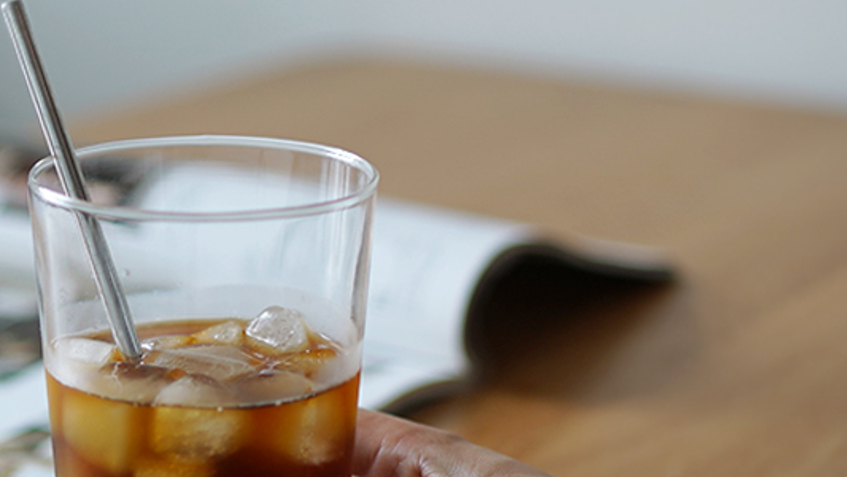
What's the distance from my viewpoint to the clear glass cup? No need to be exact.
About 54 centimetres from the camera.
